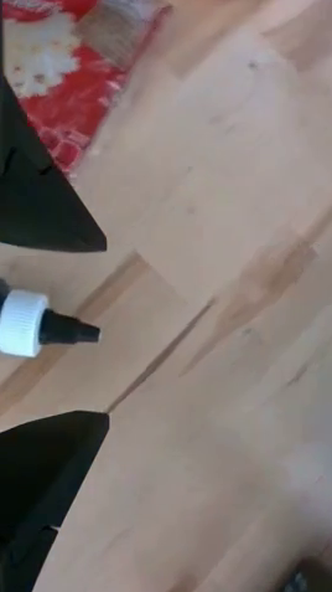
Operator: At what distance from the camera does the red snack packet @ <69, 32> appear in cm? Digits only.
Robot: 18.2
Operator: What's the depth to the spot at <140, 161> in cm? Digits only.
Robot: 20.0
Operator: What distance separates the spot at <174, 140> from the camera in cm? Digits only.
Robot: 20.3
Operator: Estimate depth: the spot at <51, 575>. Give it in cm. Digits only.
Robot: 17.7
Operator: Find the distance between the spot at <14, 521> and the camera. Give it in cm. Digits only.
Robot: 6.1
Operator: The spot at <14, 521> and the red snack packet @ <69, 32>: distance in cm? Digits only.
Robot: 19.7
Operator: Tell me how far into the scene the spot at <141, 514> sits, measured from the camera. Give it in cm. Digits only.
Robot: 18.4
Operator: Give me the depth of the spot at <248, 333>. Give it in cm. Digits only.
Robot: 19.7
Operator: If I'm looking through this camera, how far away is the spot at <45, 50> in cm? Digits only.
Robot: 18.0
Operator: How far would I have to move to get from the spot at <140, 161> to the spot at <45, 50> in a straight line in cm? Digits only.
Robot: 6.4
